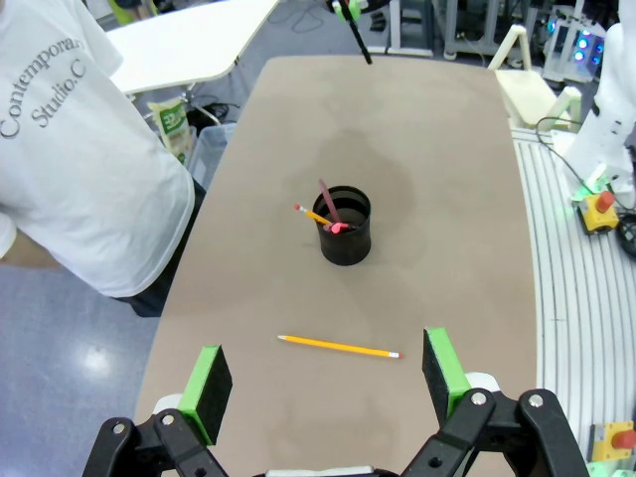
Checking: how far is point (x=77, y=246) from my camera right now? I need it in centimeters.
Around 56.0 cm.
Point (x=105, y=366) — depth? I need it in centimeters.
Estimated at 150.5 cm.
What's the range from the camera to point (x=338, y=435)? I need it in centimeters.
The depth is 44.7 cm.
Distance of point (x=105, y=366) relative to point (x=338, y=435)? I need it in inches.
Best guess: 61.2 in.
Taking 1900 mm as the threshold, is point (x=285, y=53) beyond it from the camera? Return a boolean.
true
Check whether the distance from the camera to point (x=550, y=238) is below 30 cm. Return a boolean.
false
